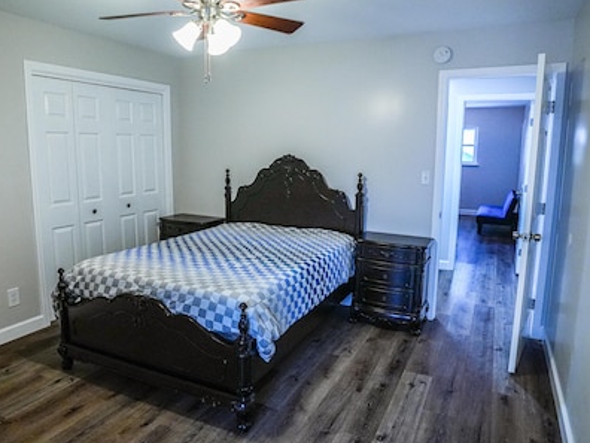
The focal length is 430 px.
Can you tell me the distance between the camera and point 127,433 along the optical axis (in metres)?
2.25

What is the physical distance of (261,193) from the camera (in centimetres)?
447

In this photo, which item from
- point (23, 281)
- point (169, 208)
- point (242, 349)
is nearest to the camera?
point (242, 349)

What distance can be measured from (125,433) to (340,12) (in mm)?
3035

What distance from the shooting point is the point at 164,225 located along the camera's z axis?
4552 mm

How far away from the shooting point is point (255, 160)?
4595 mm

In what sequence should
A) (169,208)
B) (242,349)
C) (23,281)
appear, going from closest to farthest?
1. (242,349)
2. (23,281)
3. (169,208)

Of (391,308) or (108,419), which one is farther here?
(391,308)

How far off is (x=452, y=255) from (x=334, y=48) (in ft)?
10.00

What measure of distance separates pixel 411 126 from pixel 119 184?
2814 millimetres

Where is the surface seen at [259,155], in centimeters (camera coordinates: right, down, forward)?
(-38, -70, 457)

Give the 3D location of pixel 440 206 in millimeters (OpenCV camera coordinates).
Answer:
(1271, -133, 3901)

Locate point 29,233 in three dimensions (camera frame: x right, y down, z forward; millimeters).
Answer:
(-2142, 96, 3362)

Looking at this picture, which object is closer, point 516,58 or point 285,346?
point 285,346

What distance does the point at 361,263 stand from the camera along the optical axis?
3.78m

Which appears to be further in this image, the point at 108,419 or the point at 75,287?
the point at 75,287

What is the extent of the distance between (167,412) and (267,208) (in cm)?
238

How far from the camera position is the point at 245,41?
4.09 meters

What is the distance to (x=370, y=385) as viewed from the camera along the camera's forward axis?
282cm

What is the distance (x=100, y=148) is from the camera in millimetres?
3917

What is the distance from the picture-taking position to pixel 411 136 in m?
3.89

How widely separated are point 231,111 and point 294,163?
3.15 feet

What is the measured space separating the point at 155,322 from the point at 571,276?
2443mm
